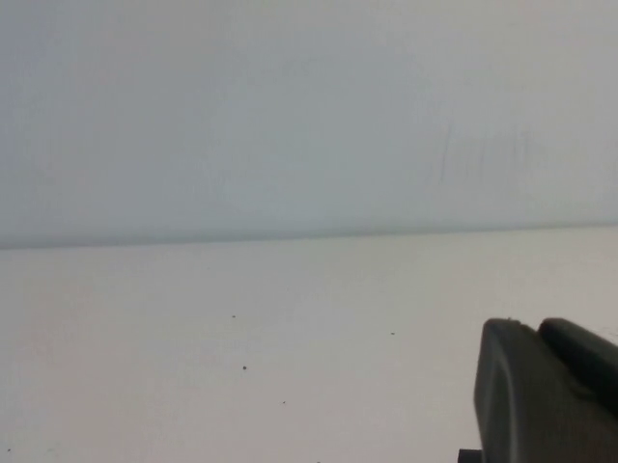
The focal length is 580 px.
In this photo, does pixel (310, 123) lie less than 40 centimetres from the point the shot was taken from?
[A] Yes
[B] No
B
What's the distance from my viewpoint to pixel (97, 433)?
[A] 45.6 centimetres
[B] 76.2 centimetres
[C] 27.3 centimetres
A
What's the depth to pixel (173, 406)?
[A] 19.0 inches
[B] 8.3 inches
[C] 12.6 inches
A
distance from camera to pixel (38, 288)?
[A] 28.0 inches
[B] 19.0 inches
A
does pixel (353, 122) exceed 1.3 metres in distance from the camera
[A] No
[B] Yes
A
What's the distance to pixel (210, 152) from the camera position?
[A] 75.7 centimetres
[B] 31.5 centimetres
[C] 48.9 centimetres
A
